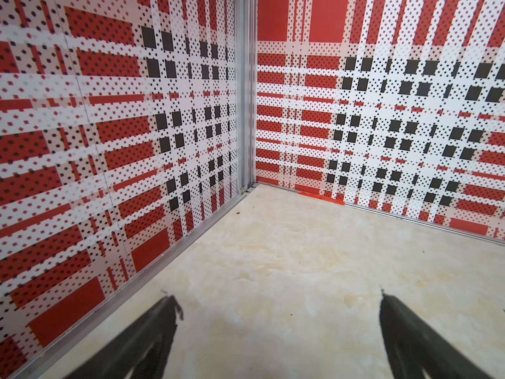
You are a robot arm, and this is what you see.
Prompt: How much reach is still needed along the approach axis to get level with the red segment @ (49, 325), in cm?
Response: Moving straight along its axis, the tool tip reaches the level of the red segment @ (49, 325) after 9.5 centimeters.

